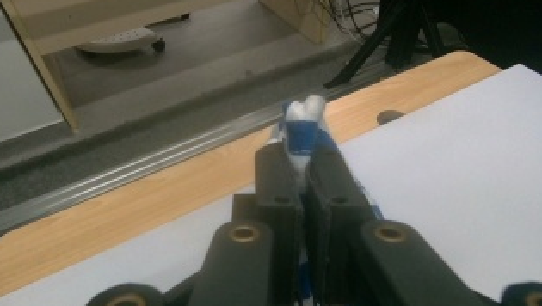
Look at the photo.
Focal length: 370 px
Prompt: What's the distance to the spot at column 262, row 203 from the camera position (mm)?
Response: approx. 82mm

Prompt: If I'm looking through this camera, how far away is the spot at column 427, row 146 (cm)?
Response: approx. 49.5cm

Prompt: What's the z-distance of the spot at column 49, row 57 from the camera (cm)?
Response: approx. 136.2cm

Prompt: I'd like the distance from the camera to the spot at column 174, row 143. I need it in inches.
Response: approx. 53.7in

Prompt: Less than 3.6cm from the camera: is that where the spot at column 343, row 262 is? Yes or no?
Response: no

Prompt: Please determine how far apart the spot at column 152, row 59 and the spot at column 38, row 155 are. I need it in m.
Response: approx. 0.667m

